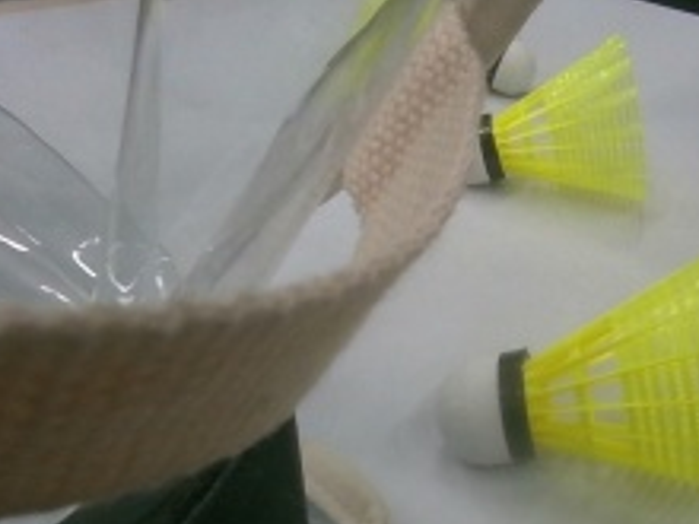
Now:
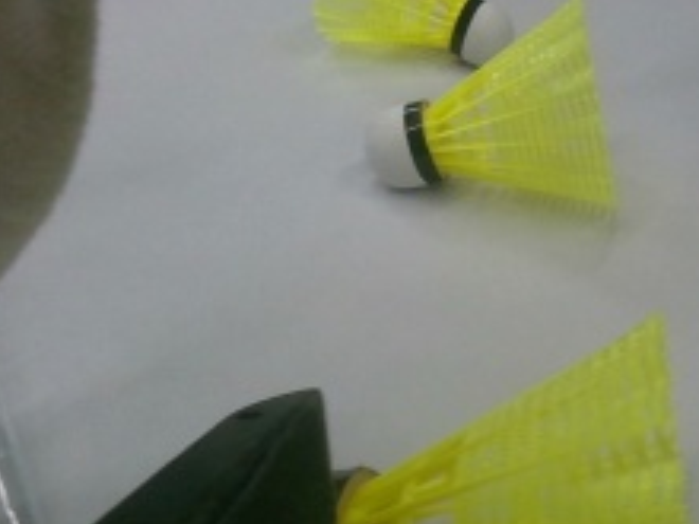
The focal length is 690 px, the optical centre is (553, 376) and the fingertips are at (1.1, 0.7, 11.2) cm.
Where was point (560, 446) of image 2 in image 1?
[697, 303]
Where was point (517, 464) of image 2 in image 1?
[666, 317]
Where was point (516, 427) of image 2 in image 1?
[651, 302]
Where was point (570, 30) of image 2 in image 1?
[617, 58]
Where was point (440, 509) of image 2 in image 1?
[606, 356]
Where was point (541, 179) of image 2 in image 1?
[588, 176]
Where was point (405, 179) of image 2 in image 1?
[475, 176]
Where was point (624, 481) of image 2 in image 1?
out of view
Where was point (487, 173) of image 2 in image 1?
[542, 171]
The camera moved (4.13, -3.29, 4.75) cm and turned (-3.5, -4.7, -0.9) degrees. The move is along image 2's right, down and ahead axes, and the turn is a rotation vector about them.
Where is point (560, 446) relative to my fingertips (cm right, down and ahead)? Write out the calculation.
Match in image 1: (697, 303)
Lens distortion: small
Without the rotation = (697, 303) rotated by (3.5, 4.7, 0.9) degrees = (760, 261)
Shift in x = 760 − 560 = 200 px
Pixels from centre = 760 − 553 = 207 px
Depth = (focal length × move right − pixels from centre × move ahead) / shift = (690 × 4.13 − 207 × 4.75) / 200 = (2849.7 − 983.25) / 200 = 1866.45 / 200 = 9.3 cm
Right of the camera = (x − centre x) × depth / focal length = (560 − 553) × 9.3 / 690 = 0.1 cm
Down from the camera = (y − centre y) × depth / focal length = (446 − 376) × 9.3 / 690 = 0.9 cm
From the fingertips = (right, down, depth) − fingertips = (0.1, 0.9, 9.3) − (1.1, 0.7, 11.2) = (-1.0, 0.2, -1.9) cm
Between the fingers? yes
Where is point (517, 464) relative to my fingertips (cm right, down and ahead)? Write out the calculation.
Match in image 1: (666, 317)
Lens distortion: small
Without the rotation = (666, 317) rotated by (3.5, 4.7, 0.9) degrees = (727, 275)
Shift in x = 727 − 517 = 210 px
Pixels from centre = 727 − 553 = 174 px
Depth = (focal length × move right − pixels from centre × move ahead) / shift = (690 × 4.13 − 174 × 4.75) / 210 = (2849.7 − 826.5) / 210 = 2023.2 / 210 = 9.6 cm
Right of the camera = (x − centre x) × depth / focal length = (517 − 553) × 9.6 / 690 = -0.5 cm
Down from the camera = (y − centre y) × depth / focal length = (464 − 376) × 9.6 / 690 = 1.2 cm
From the fingertips = (right, down, depth) − fingertips = (-0.5, 1.2, 9.6) − (1.1, 0.7, 11.2) = (-1.6, 0.5, -1.6) cm
Between the fingers? yes
